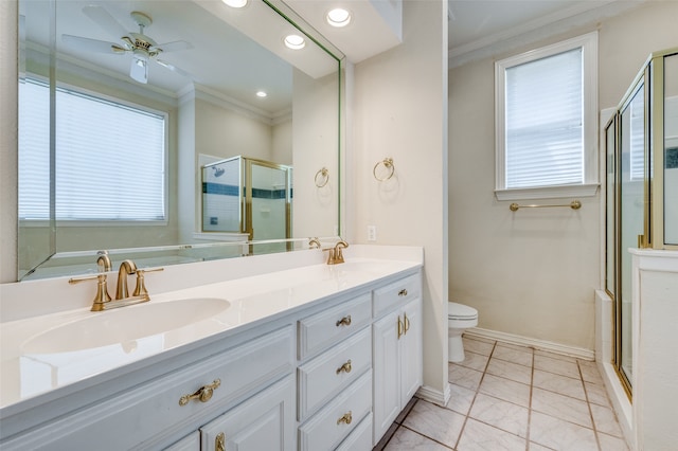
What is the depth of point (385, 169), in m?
1.92
